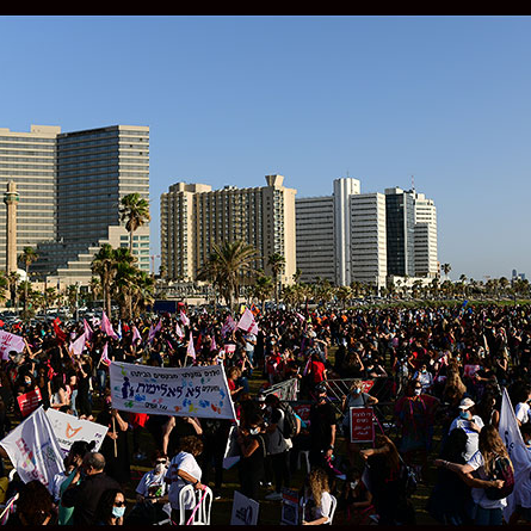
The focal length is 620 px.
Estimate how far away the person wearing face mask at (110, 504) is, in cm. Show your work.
Endpoints: (111, 488), (110, 525)
Actual span ≈ 32.8 cm
Span in the image = √((111 - 110)² + (525 - 488)²) = 37 px
Depth = focal length · actual span / span in the image = 620 · 32.8 / 37 = 549.6 cm
